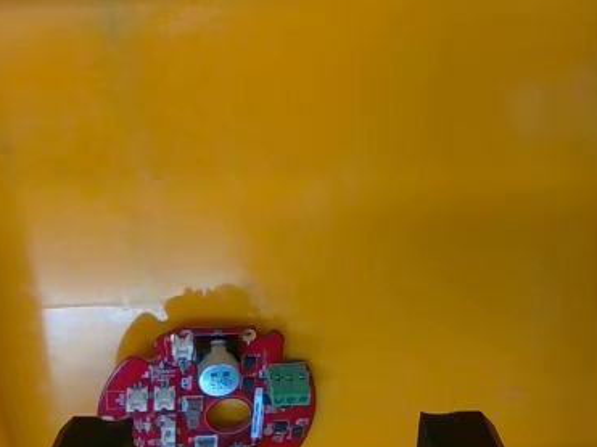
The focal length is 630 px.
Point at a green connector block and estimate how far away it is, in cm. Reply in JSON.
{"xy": [292, 385], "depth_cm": 25.9}
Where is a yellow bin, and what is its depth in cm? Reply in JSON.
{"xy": [396, 16], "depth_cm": 21.3}
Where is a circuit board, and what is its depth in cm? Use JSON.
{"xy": [179, 431], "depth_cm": 26.2}
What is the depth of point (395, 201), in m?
0.238
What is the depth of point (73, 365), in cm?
26.6
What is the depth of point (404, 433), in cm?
28.0
